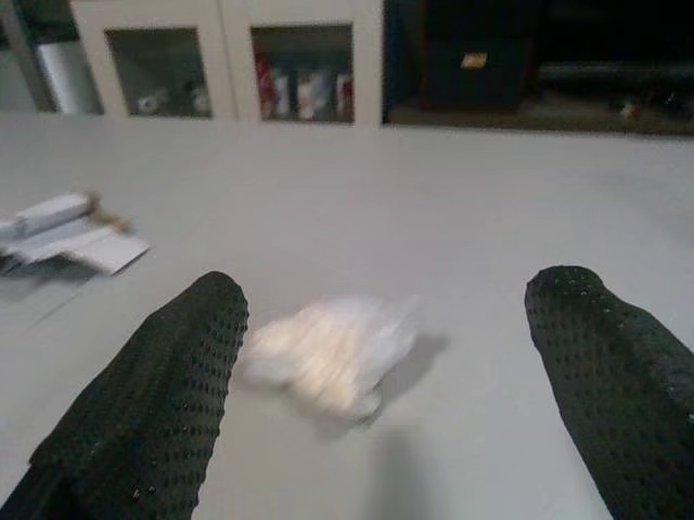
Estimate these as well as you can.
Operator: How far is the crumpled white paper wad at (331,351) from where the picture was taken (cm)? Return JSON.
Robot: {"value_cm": 17.5}
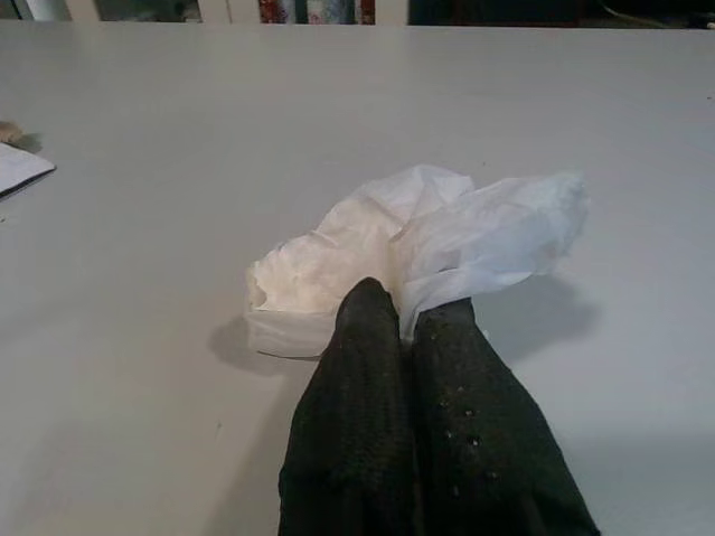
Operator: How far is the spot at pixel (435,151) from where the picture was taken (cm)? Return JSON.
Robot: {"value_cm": 24.7}
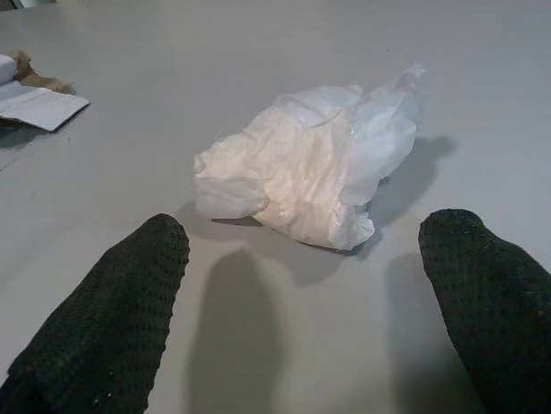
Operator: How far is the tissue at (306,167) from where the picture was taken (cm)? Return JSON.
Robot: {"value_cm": 11.6}
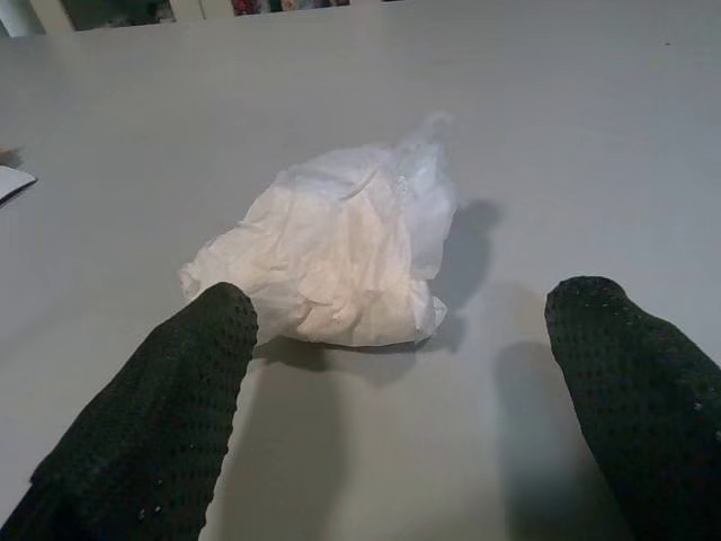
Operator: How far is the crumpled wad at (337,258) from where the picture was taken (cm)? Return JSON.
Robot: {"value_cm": 10.8}
